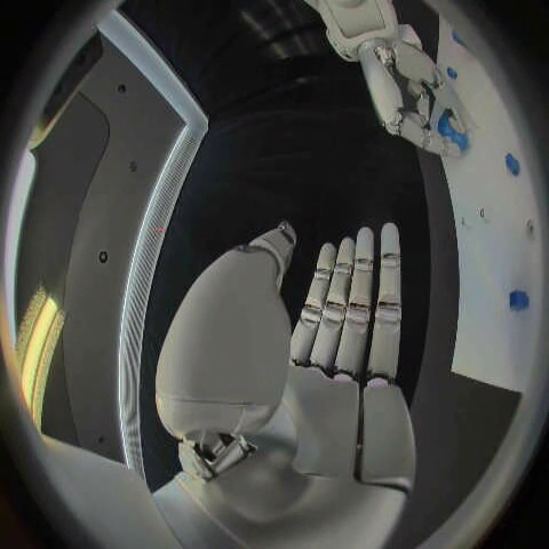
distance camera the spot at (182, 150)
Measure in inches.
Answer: ~41.8 in
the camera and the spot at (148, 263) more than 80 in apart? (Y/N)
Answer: N
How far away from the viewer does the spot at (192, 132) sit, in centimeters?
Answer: ~110.2 cm
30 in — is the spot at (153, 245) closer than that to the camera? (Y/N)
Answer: N
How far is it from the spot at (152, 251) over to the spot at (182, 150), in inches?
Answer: ~29.7 in
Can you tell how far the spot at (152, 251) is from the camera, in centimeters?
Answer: ~95.0 cm
